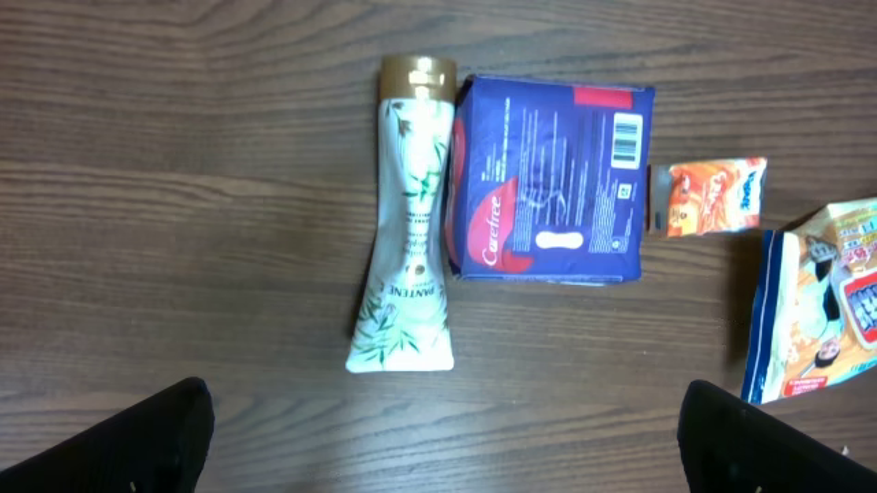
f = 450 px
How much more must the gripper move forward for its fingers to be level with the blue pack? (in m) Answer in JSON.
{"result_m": 0.185}
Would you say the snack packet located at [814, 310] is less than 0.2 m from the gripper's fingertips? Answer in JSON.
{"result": false}
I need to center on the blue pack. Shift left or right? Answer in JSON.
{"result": "right"}
